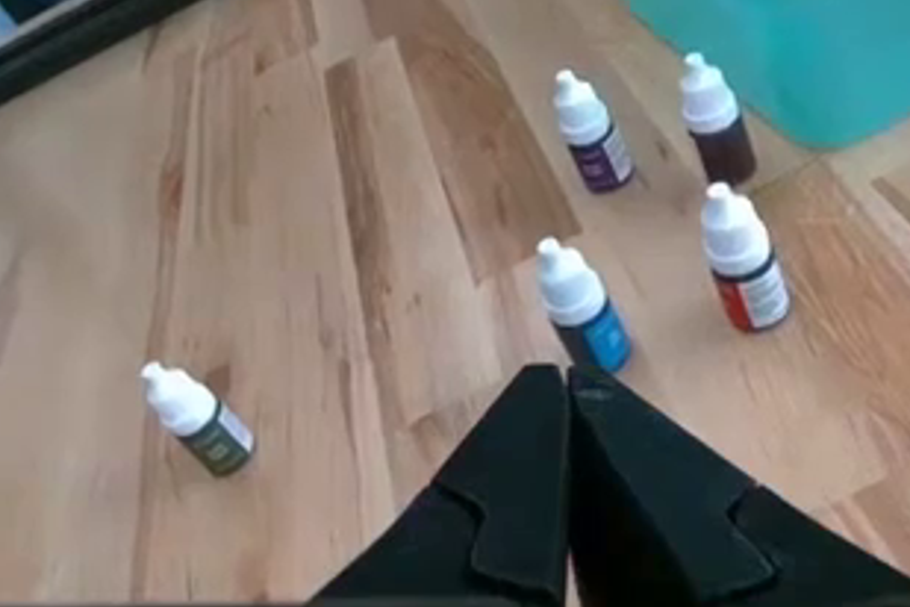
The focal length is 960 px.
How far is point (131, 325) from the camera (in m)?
0.425
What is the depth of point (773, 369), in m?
0.269
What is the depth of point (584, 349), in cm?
28.6
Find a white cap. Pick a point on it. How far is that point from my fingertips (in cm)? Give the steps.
Where the fingertips would meet: pixel (575, 400), depth ≈ 10.9 cm
White cap: pixel (711, 107), depth ≈ 31.2 cm
Ahead = object depth - fingertip depth = 31.2 - 10.9 = 20.3 cm
Right of the fingertips ≈ 6.4 cm
Down from the fingertips ≈ -6.1 cm
Distance = sqrt(ahead^2 + right^2 + down^2) = sqrt(20.3^2 + 6.4^2 + (-6.1)^2) = 22.1 cm
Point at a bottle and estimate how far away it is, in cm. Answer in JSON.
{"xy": [187, 408], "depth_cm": 31.0}
